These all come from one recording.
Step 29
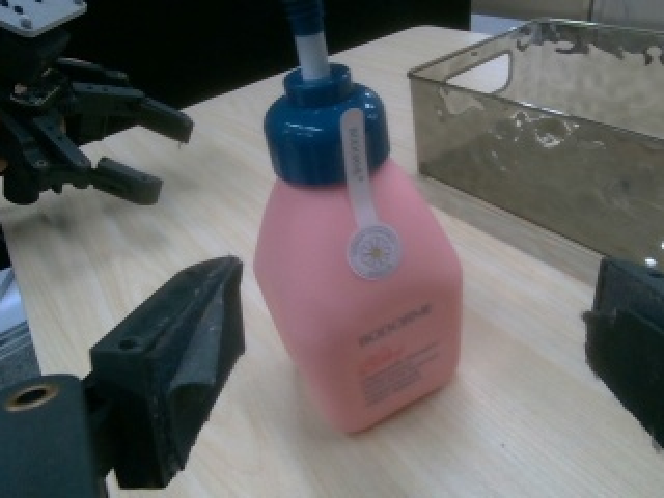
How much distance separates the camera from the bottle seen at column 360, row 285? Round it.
14 cm
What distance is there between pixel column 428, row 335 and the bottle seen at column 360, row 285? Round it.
4 cm
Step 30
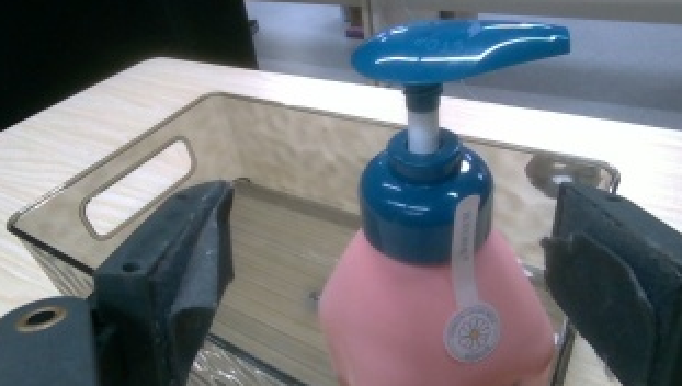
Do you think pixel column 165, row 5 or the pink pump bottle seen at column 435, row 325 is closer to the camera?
The pink pump bottle seen at column 435, row 325
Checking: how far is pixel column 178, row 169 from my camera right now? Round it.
41 cm
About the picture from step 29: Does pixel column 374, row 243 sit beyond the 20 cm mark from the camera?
No
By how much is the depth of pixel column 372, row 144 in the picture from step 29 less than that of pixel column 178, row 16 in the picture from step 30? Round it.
127 cm
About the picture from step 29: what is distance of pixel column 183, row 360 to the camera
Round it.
7 cm
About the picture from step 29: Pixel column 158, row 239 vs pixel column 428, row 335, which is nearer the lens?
Pixel column 428, row 335
